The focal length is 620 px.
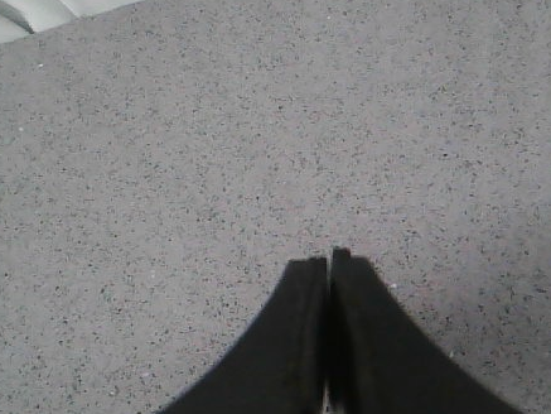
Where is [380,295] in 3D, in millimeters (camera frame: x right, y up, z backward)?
(17, -14, -98)

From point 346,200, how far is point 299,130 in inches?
2.86

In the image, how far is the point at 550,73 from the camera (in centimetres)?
42.8

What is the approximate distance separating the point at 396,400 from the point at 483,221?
36.1cm

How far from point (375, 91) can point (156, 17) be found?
0.233 m

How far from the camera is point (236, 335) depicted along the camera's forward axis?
0.438m

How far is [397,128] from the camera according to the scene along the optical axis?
0.454m

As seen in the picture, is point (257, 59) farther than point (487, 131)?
Yes

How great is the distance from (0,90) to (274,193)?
311 millimetres

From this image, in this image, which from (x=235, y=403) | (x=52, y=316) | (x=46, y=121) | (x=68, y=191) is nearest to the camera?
(x=235, y=403)

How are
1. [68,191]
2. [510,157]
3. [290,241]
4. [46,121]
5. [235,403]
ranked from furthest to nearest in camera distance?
[46,121], [68,191], [290,241], [510,157], [235,403]

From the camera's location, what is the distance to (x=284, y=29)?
52.4 centimetres

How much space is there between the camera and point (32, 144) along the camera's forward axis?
0.570 m

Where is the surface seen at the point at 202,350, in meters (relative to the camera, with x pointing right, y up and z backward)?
(-0.050, -0.098, -0.444)

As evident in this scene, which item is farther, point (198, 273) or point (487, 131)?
point (198, 273)

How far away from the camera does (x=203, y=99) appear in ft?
1.722

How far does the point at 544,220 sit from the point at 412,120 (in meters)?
0.118

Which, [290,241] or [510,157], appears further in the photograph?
[290,241]

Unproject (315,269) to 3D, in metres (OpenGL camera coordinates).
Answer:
(0.007, -0.011, -0.111)

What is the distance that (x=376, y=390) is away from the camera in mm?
72

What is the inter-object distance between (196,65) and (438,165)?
23.5 centimetres

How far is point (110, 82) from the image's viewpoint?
0.567 meters

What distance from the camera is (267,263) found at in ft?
1.477
